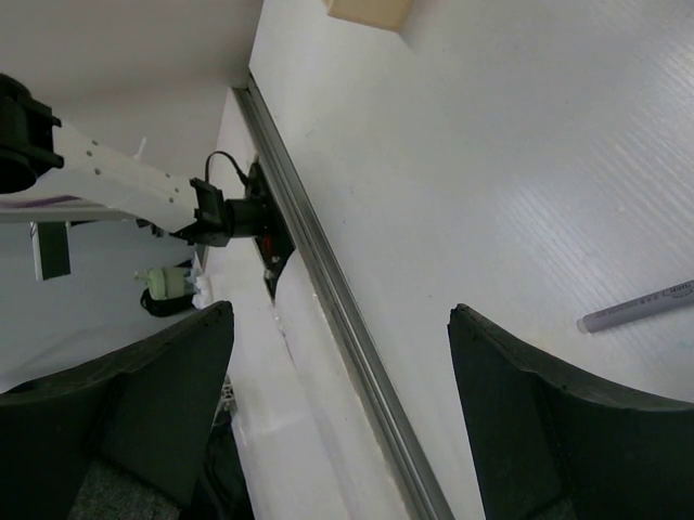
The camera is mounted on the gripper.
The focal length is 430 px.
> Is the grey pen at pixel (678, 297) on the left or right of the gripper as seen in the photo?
right
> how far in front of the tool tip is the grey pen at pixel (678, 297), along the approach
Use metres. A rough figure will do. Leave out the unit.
0.04
